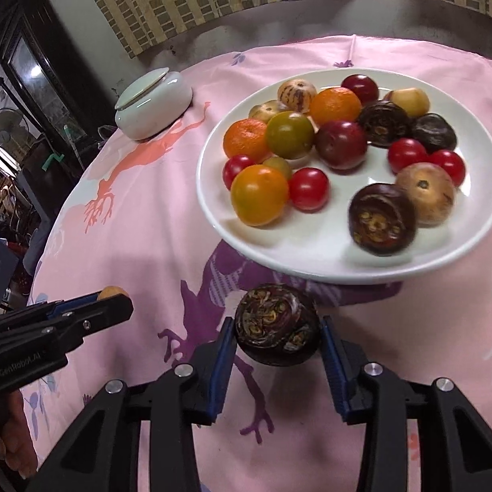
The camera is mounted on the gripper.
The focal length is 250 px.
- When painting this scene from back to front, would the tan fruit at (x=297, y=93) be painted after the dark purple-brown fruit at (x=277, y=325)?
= no
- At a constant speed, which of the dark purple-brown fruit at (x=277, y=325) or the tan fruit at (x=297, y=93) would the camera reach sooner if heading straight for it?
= the dark purple-brown fruit
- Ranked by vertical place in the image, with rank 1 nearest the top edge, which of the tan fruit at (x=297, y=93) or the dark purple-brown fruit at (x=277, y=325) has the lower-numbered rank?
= the tan fruit
